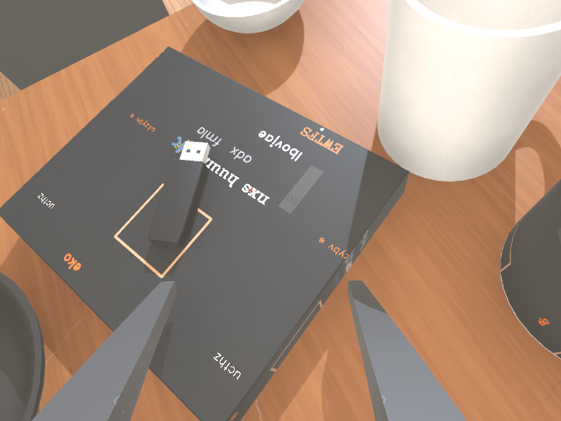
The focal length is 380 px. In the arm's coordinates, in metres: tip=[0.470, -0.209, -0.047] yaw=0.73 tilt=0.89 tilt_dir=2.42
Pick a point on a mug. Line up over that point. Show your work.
Mug: at (464, 81)
Going straight down, the gripper lands at: (263, 288)
Gap right in the picture ≈ 0.079 m
Gap up in the picture ≈ 0.057 m
Picture right, in the arm's axes = (cos(yaw), sin(yaw)) = (cos(0.73), sin(0.73)) = (0.745, 0.667)
Picture up, in the arm's axes = (-sin(yaw), cos(yaw)) = (-0.667, 0.745)
Move = gap right · picture right + gap up · picture up = 0.079 · (0.745, 0.667) + 0.057 · (-0.667, 0.745) = (0.021, 0.095) m
Target = tip + move = (0.470, -0.209) + (0.021, 0.095) = (0.491, -0.114) m
Distance to move = √(0.021² + 0.095²) = 0.097 m
Lined up already (within 0.02 m)? 0.097 ≥ 0.02, so no
